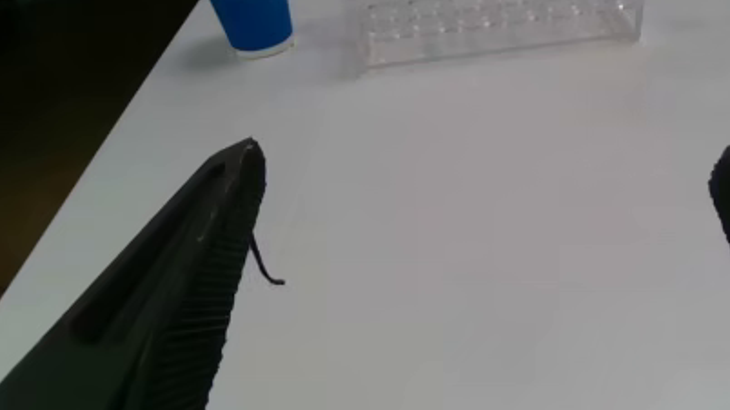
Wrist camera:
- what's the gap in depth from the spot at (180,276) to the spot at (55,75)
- 2361 mm.
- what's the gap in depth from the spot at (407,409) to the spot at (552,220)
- 63 mm.
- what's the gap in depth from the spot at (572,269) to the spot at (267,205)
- 87 mm.
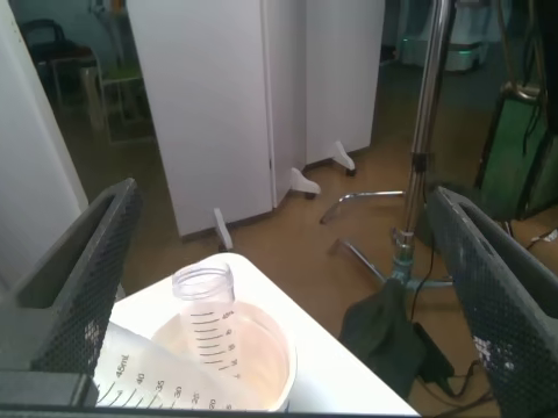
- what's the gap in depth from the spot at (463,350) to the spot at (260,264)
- 306 mm.
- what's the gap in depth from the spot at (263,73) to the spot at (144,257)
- 193 mm.
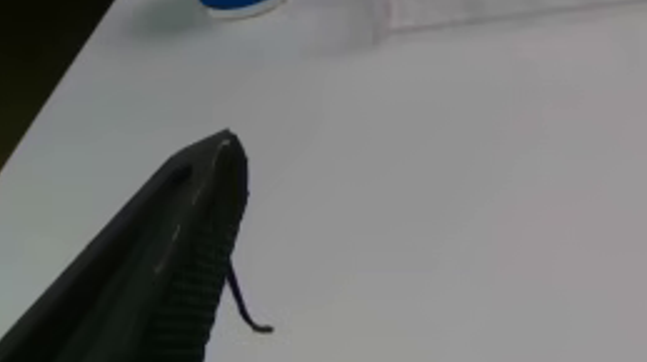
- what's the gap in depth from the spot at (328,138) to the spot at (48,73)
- 1864 mm.
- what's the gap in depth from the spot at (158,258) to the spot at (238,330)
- 246 mm.
